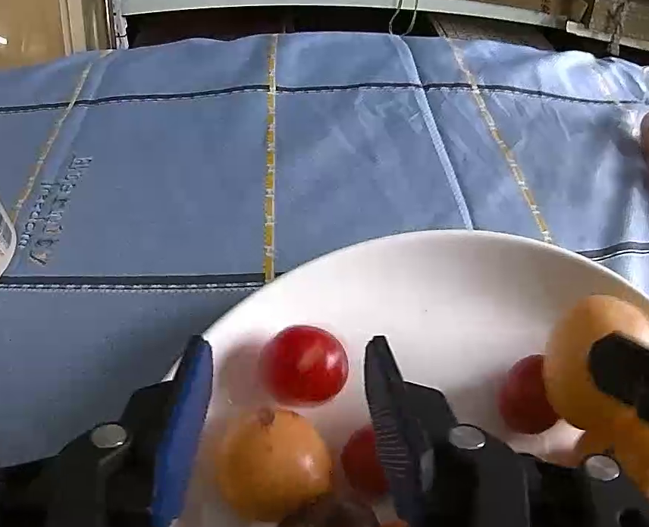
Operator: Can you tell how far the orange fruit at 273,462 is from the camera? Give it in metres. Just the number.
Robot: 0.134
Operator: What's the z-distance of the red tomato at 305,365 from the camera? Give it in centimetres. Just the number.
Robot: 15.2
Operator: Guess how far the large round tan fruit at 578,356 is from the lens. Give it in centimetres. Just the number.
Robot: 13.5
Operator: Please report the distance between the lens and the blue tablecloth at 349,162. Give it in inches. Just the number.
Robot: 10.9
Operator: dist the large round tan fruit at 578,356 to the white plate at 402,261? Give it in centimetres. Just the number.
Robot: 8.3
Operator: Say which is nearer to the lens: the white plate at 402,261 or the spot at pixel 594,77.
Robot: white plate at 402,261
